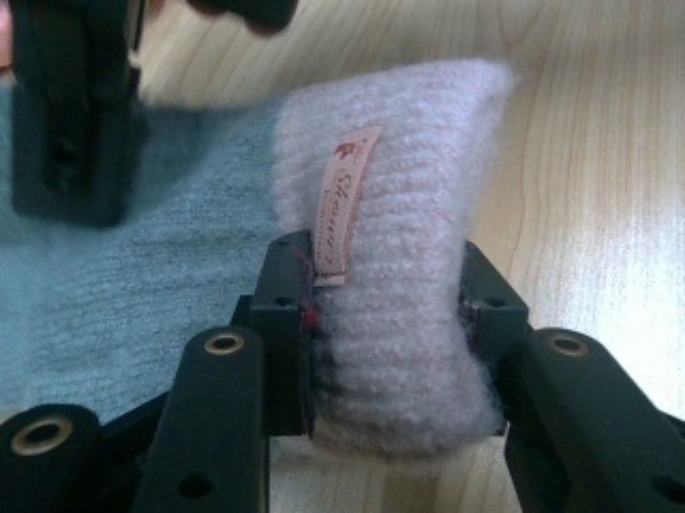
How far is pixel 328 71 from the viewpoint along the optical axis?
0.17 m

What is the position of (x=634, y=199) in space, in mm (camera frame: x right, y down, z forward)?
(78, -15, 127)

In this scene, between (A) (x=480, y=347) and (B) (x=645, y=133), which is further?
(B) (x=645, y=133)

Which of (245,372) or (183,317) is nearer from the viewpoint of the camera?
(245,372)

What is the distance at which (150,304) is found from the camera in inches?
4.38

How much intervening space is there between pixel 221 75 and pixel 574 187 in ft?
0.45

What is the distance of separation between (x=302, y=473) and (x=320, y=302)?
4.1cm

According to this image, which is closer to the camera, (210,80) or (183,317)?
(183,317)

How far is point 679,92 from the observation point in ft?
0.46

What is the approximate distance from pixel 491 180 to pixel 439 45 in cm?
6.4

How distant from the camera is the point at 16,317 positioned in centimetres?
12.2

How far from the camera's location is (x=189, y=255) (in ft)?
0.38

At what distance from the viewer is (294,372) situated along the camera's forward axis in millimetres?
74

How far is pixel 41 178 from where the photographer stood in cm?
10.4

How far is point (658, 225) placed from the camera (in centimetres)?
12.2

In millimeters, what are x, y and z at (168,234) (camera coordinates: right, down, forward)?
(-46, -6, 120)

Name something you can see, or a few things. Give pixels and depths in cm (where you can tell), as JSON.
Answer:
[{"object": "woven label", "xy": [343, 201]}, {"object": "knitted glove", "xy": [191, 266], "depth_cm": 11.3}, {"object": "pale wooden tabletop", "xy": [643, 161], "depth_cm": 13.2}]

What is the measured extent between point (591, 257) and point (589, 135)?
4.2 cm
